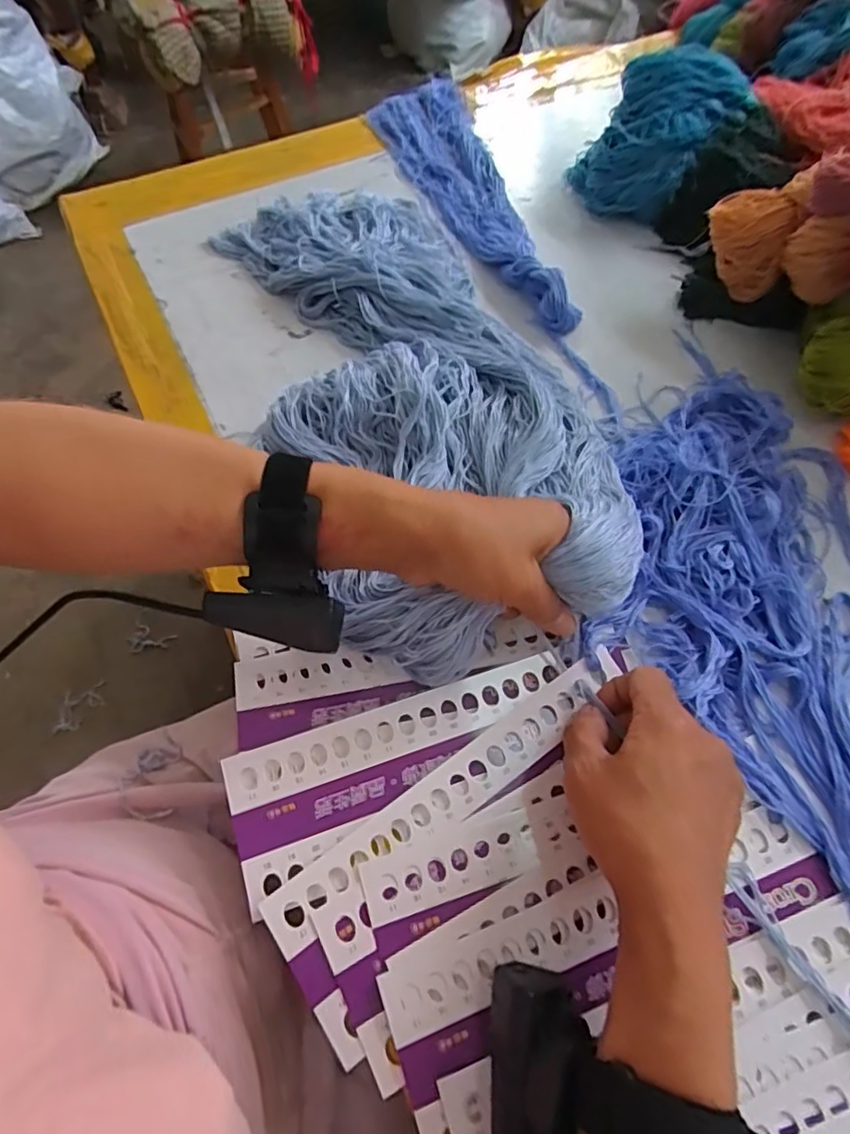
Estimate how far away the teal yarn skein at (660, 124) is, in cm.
56.3
